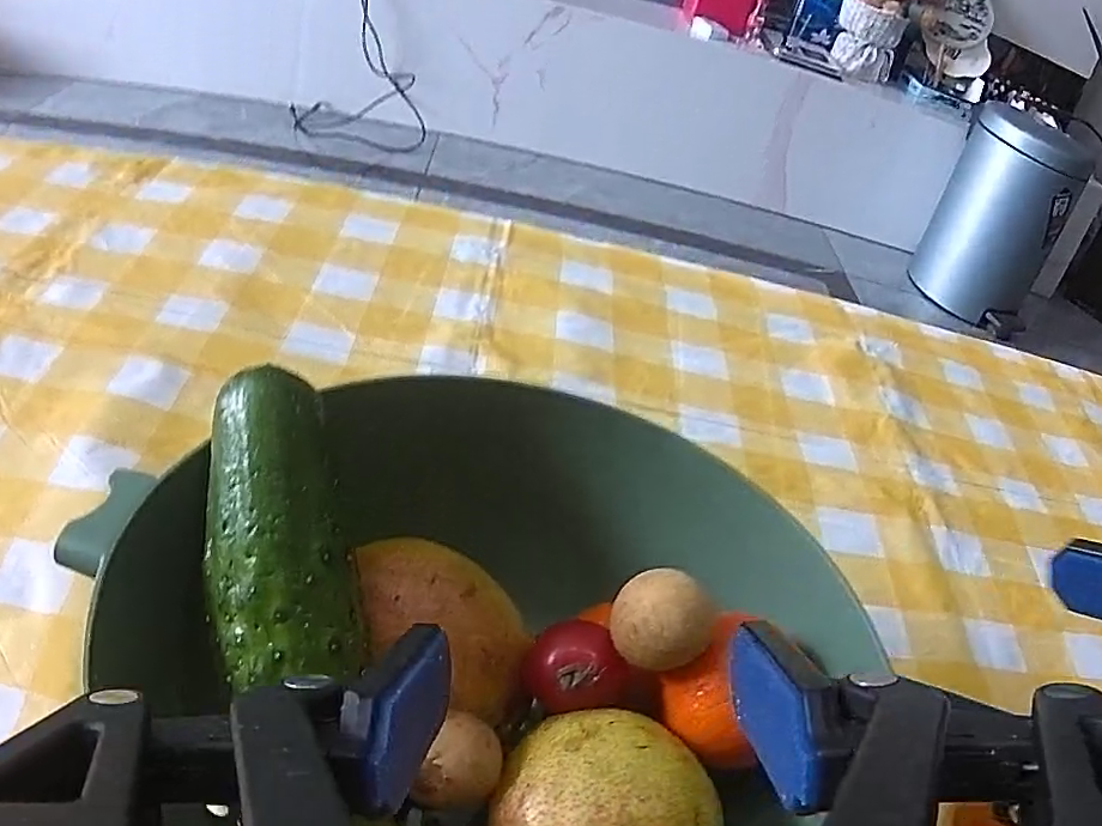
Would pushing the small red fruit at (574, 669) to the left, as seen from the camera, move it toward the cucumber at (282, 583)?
Yes.
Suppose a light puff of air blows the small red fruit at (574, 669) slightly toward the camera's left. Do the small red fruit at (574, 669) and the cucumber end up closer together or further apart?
Closer together.
